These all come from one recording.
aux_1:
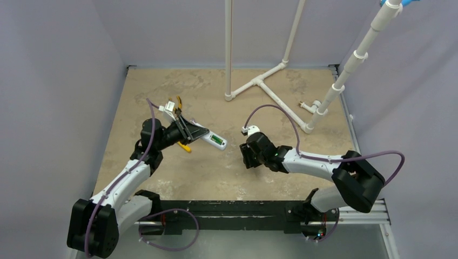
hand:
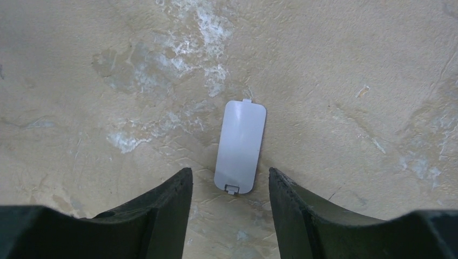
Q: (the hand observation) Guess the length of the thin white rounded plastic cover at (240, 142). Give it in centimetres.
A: 6.5 centimeters
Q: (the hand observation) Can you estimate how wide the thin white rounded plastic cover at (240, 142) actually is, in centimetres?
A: 2.8 centimeters
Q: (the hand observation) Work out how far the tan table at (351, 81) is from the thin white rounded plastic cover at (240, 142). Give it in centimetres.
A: 8.1 centimeters
